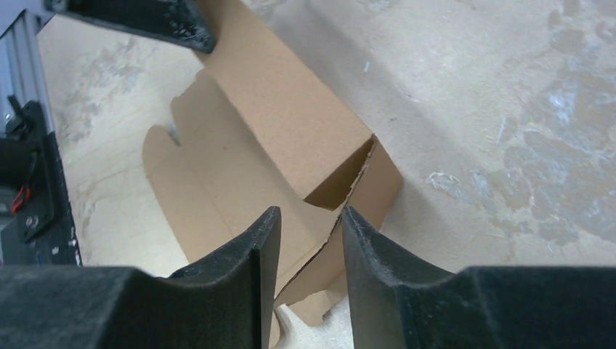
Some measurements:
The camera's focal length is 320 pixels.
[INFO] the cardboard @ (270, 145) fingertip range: 4.7 centimeters
